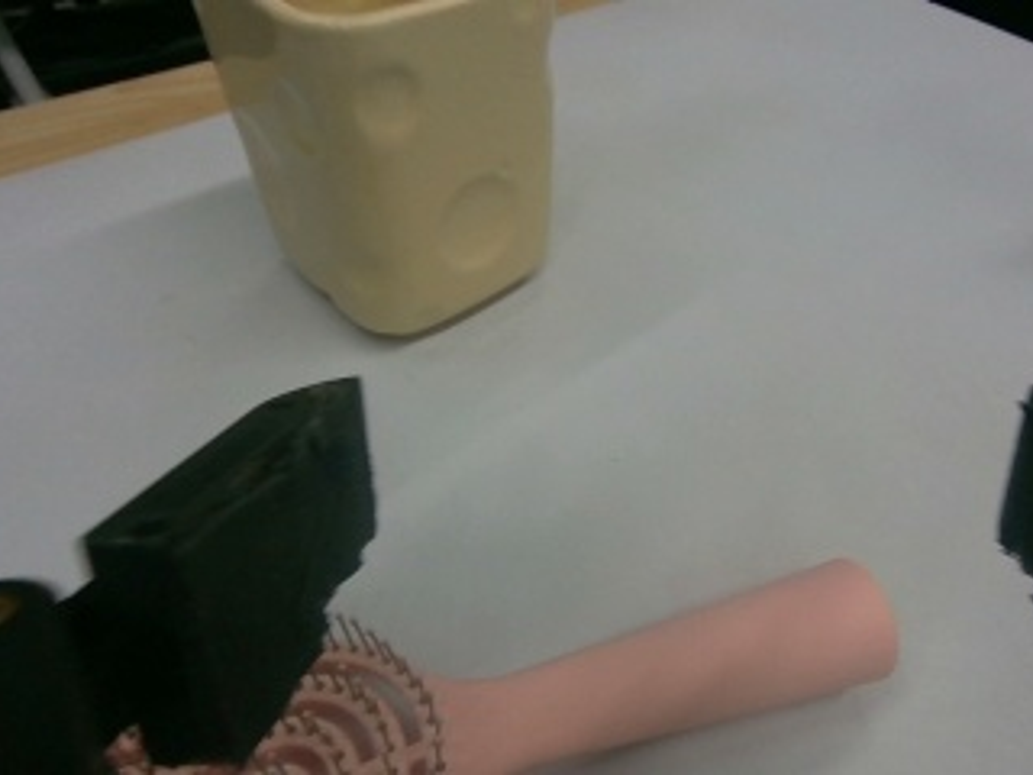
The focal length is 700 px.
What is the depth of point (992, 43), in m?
0.469
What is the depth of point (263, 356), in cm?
23.6
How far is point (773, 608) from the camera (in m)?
0.167
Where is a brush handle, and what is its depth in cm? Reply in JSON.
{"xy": [795, 637], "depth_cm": 16.3}
